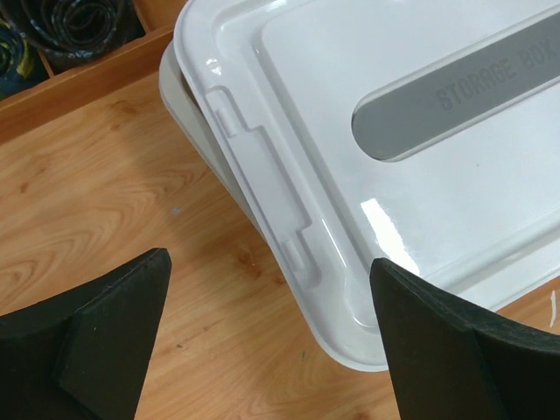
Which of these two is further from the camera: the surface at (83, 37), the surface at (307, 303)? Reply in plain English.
I think the surface at (83, 37).

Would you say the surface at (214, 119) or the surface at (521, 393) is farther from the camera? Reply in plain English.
The surface at (214, 119) is farther.

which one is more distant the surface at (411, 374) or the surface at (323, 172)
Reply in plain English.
The surface at (323, 172), I'd say.

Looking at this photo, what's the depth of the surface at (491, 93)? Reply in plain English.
That's 19.9 cm.

